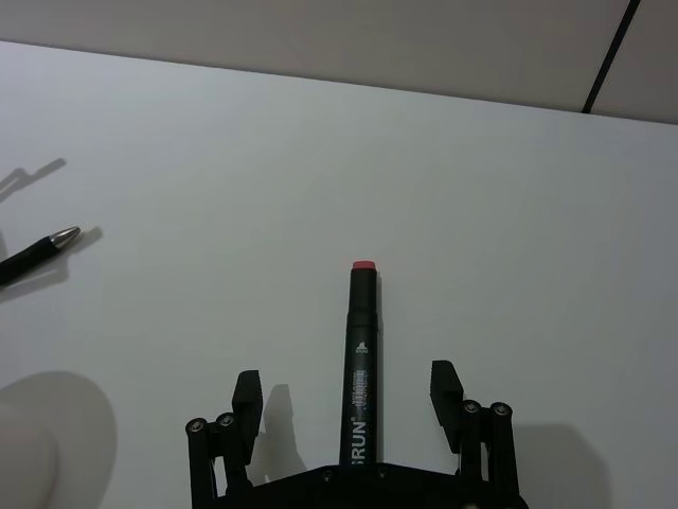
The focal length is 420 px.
Between point (105, 181) and point (318, 233), the object deeper in the scene is point (105, 181).
Along the camera's viewing axis, point (566, 91) is 25 cm out.
The depth of point (127, 207) minus the depth of point (507, 370) comes out to 9 cm.
From where the picture was taken, point (19, 237) is about 29 cm away.
